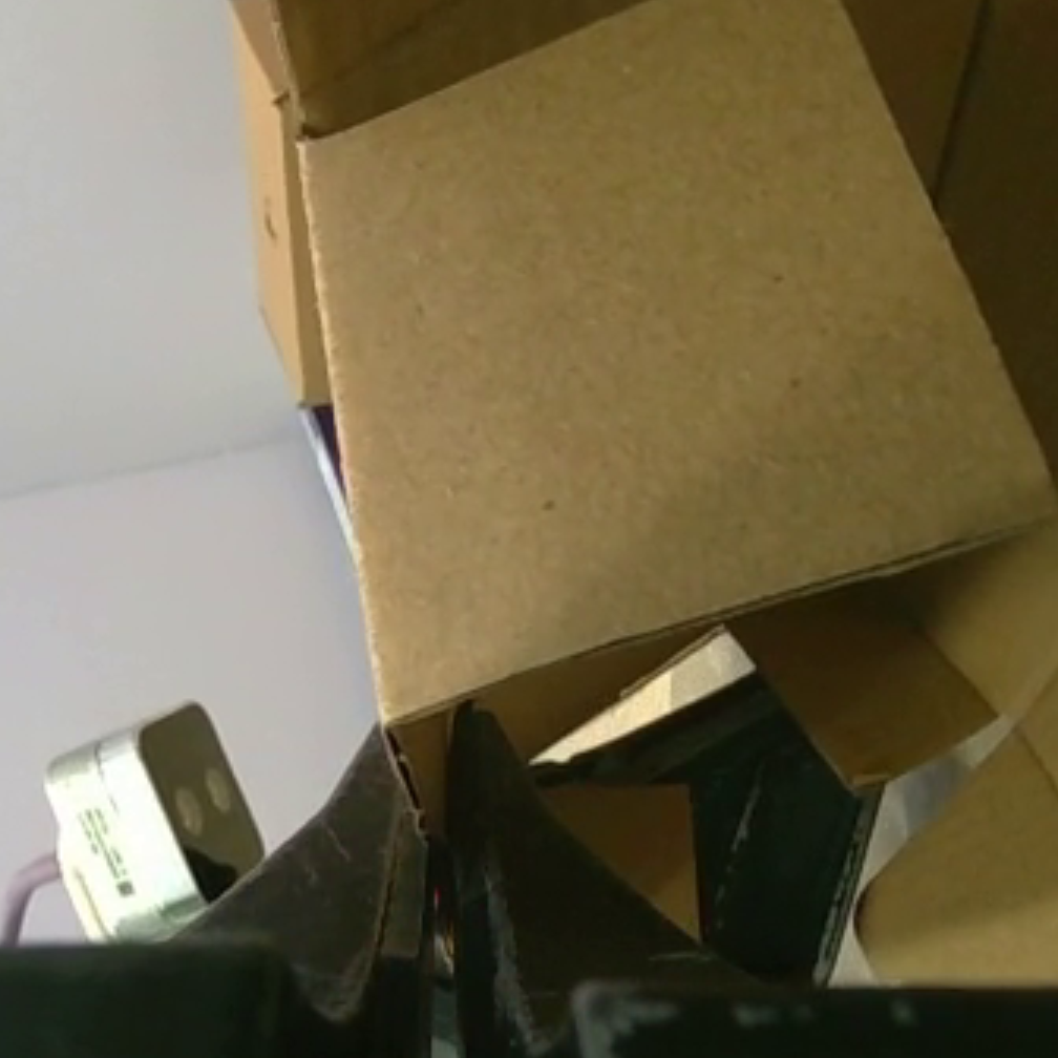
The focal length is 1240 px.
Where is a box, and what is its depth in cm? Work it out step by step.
Pixel: (669, 379)
Opposite edges: (322, 327), (937, 224)
Apparent size = √((937 - 322)² + (327 - 224)²) = 624 px
True size ≈ 5.7 cm
Distance from the camera = focal length × true size / apparent size = 1240 × 5.7 / 624 = 11.3 cm
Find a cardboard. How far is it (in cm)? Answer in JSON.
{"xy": [284, 262], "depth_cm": 59.5}
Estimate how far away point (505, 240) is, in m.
0.119
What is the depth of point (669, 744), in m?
0.254
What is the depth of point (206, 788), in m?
0.280
